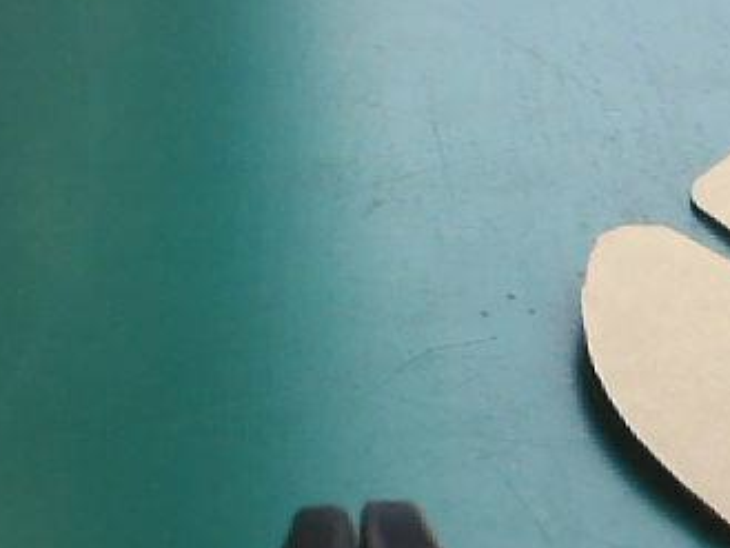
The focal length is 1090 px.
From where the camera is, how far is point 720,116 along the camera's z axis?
0.487 meters

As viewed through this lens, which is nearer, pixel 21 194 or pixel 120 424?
pixel 120 424

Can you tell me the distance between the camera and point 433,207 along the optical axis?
445 mm

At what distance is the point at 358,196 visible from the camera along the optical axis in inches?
17.86

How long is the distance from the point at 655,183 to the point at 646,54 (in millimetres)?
107

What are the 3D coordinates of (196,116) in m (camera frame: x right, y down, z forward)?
(-0.078, -0.073, 0.507)

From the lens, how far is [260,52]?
55.2 centimetres

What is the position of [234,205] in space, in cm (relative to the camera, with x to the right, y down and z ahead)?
(-5.4, -2.8, 45.2)

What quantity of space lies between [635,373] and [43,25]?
1.236ft

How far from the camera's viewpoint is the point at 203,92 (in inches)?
20.63

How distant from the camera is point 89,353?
1.275ft

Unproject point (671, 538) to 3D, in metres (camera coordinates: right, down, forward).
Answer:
(0.088, 0.076, 0.318)

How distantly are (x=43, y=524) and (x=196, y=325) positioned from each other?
95 millimetres

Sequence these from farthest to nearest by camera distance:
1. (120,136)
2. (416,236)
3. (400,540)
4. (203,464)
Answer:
1. (120,136)
2. (416,236)
3. (203,464)
4. (400,540)

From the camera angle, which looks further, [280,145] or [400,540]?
[280,145]

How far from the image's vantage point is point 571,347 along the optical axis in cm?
38.0

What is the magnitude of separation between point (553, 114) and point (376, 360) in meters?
0.174

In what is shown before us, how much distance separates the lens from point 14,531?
1.082ft

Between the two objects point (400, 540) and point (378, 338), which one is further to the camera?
point (378, 338)

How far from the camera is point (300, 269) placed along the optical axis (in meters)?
0.419

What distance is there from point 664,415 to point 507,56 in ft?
0.785

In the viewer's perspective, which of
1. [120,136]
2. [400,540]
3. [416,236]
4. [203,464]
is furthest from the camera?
[120,136]

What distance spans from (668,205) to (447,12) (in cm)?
18.9
